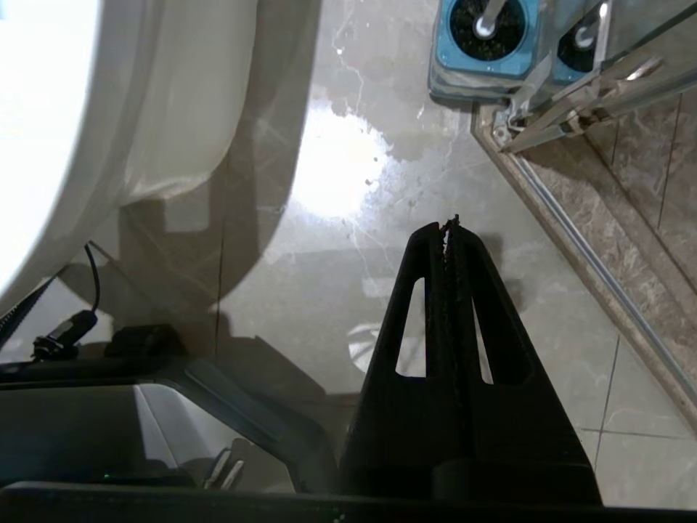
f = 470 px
range to the spot at pixel x=631, y=190: 59.8 cm
depth reading for the spot at pixel x=370, y=326: 69.0 cm
depth diff the spot at pixel x=160, y=422 - the toilet bowl at pixel x=25, y=146: 18.1 cm
the bare floor at pixel x=337, y=239 distance from viewpoint: 67.8 cm
range to the spot at pixel x=414, y=195: 65.6 cm
the toilet bowl at pixel x=25, y=146 to the spot at pixel x=276, y=378 straight line: 50.2 cm
